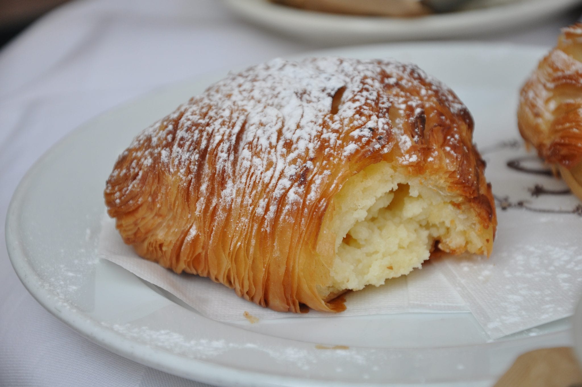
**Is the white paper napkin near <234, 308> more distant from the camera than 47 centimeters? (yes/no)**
No.

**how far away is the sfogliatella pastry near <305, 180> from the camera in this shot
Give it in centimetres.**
21.9

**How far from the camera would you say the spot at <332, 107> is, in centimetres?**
23.7

